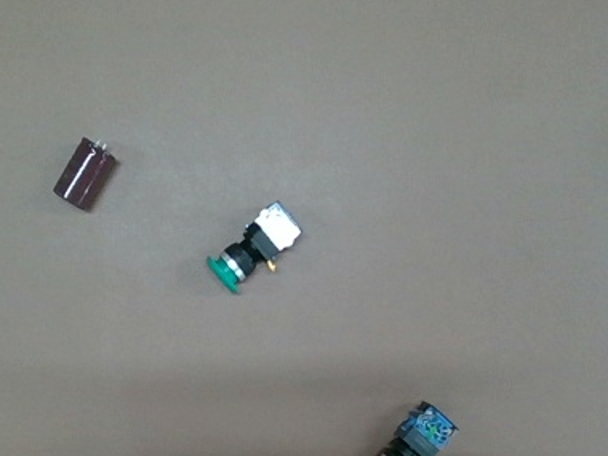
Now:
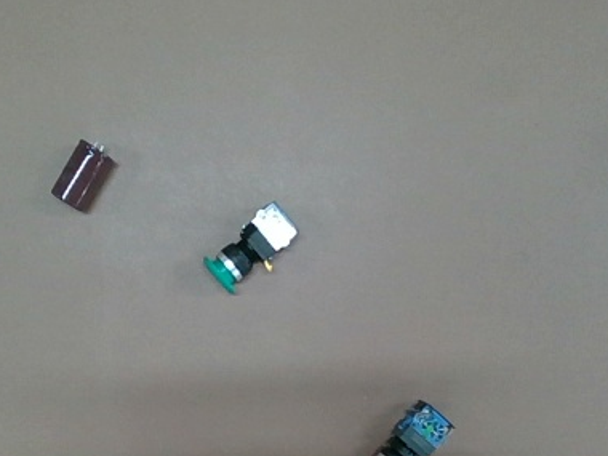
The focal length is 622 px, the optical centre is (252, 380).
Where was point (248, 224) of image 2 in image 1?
[252, 224]
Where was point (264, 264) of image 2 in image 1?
[267, 264]
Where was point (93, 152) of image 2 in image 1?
[96, 150]
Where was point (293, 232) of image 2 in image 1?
[297, 232]
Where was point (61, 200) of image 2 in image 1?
[63, 199]
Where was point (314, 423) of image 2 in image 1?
[317, 424]
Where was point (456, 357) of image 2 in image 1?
[460, 358]
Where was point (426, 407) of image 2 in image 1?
[429, 408]
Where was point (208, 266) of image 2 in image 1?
[211, 265]
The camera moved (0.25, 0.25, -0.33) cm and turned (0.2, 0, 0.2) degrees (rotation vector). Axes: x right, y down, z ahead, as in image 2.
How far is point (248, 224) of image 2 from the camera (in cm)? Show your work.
Same point in image 1: (252, 224)
Lens distortion: small
With the camera's turn undone = (252, 224) rotated by (-0.2, 0, -0.2) degrees = (251, 226)
Parallax in x = 251 − 248 = 3 px, too small to triangulate
Depth by eye ≈ 51.0 cm
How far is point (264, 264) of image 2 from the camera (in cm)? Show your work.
Same point in image 1: (267, 264)
Lens distortion: small
With the camera's turn undone = (267, 264) rotated by (-0.2, 0, -0.2) degrees = (267, 266)
Parallax in x = 267 − 264 = 3 px, too small to triangulate
Depth by eye ≈ 54.0 cm
